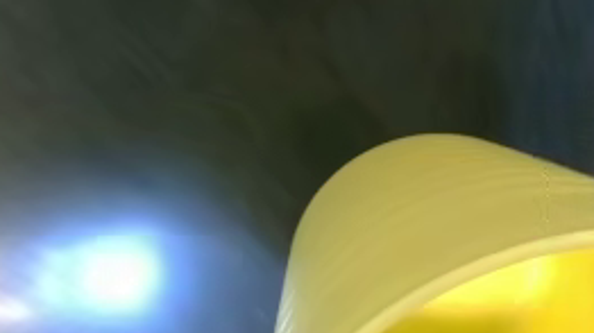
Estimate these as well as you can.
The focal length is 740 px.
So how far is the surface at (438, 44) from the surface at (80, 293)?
103 millimetres

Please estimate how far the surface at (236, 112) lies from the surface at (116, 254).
43 millimetres

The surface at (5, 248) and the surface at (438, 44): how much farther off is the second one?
25 millimetres

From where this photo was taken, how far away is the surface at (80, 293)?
165 millimetres

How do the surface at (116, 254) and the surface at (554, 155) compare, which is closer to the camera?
the surface at (116, 254)

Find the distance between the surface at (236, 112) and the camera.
168 millimetres

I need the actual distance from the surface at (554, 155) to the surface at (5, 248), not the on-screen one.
140 millimetres

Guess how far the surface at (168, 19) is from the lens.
158 millimetres

